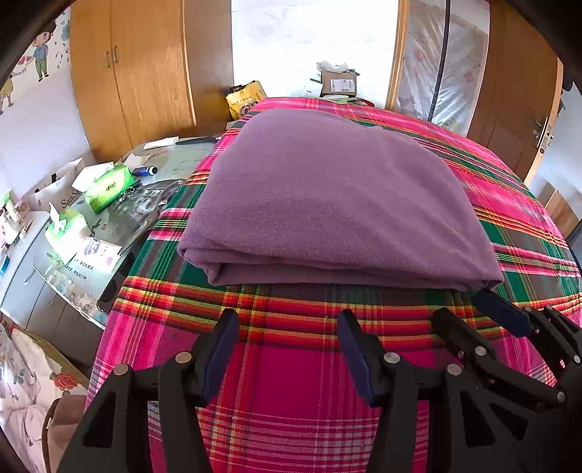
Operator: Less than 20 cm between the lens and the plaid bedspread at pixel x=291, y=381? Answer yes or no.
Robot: yes
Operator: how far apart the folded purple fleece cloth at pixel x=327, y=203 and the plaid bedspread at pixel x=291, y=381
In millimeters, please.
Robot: 97 mm
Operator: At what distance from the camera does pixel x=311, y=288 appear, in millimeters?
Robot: 139 mm
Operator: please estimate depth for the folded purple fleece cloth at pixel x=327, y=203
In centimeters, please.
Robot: 11.6 cm
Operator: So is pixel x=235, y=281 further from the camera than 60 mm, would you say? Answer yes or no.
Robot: yes
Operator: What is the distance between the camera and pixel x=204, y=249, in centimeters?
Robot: 11.2 cm
